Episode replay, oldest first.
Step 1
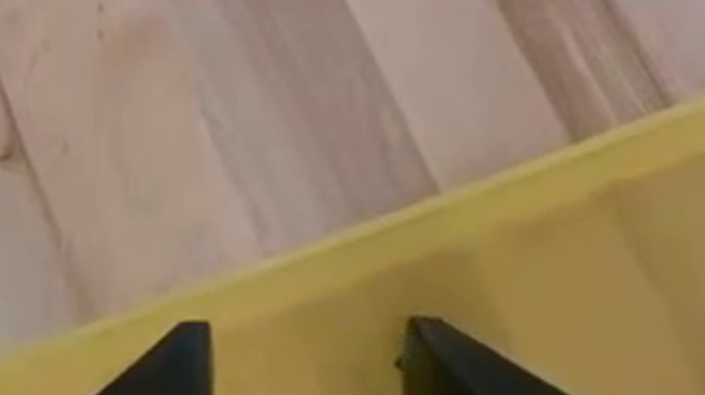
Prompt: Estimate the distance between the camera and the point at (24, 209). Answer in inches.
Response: 8.2 inches.

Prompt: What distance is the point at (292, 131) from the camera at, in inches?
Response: 8.2 inches.

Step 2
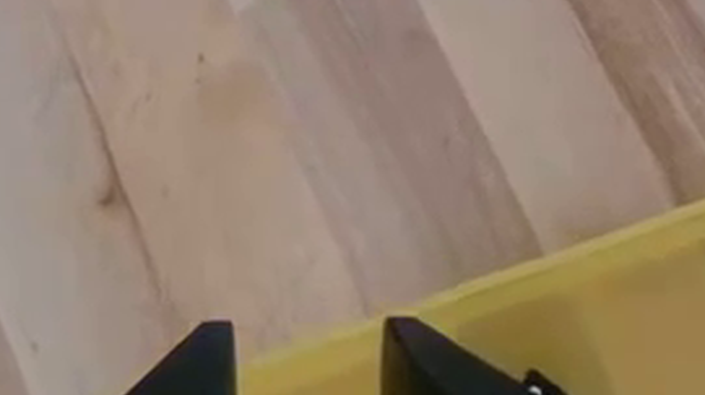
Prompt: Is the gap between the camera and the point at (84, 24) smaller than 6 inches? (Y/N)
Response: N.

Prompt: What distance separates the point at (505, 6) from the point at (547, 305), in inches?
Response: 2.9 inches.

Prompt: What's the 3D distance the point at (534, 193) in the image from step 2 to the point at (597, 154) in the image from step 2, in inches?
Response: 0.7 inches.

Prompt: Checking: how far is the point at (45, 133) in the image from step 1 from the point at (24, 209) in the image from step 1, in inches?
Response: 0.8 inches.

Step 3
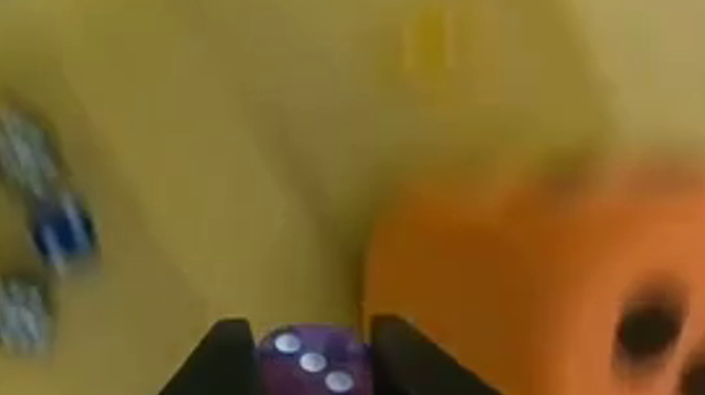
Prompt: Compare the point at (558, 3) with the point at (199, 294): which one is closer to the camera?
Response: The point at (199, 294).

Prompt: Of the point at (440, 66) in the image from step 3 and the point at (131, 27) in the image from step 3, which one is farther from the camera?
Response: The point at (440, 66) in the image from step 3.

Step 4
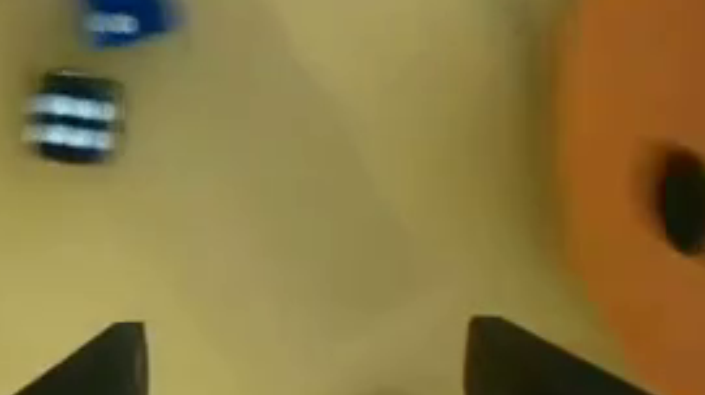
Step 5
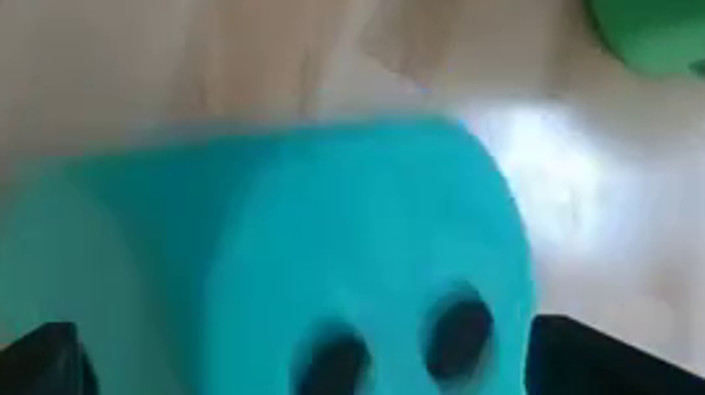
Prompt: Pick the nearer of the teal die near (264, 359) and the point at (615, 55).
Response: The teal die near (264, 359).

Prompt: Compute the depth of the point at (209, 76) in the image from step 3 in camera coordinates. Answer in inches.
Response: 8.3 inches.

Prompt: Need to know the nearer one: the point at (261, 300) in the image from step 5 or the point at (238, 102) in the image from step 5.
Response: The point at (261, 300) in the image from step 5.

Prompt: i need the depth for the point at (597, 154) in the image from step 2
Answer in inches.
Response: 8.2 inches.

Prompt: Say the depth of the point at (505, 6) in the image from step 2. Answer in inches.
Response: 8.5 inches.

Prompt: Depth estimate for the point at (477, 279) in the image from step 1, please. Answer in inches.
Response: 8.0 inches.

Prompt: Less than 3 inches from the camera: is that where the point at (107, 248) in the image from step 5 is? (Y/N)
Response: N.

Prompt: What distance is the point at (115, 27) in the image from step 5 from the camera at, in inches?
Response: 7.6 inches.

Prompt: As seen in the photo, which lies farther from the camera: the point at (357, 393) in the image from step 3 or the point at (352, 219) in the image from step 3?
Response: The point at (352, 219) in the image from step 3.

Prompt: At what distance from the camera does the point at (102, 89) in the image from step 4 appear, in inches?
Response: 5.3 inches.

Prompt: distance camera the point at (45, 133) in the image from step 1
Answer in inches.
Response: 8.2 inches.

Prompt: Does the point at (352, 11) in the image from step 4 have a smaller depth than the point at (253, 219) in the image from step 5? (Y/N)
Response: N.

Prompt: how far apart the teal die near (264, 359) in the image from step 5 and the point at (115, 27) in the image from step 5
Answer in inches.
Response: 4.1 inches.

